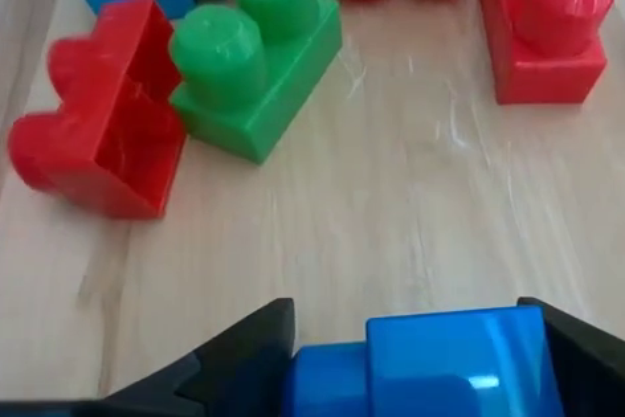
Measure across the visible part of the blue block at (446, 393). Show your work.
Actual size ≈ 5.4 cm
Endpoints: (283, 407), (555, 385)
Size in the image = √((555 − 283)² + (407 − 385)²) = 273 px
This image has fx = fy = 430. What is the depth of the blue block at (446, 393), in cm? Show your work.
Depth = focal length × actual size ÷ size in the image = 430 × 5.4 ÷ 273 = 8.5 cm
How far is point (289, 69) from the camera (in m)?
0.140
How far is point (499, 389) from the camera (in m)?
0.081
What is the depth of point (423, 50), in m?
0.167
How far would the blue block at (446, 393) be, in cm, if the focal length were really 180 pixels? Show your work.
Depth = focal length × actual size ÷ size in the image = 180 × 5.4 ÷ 273 = 3.6 cm
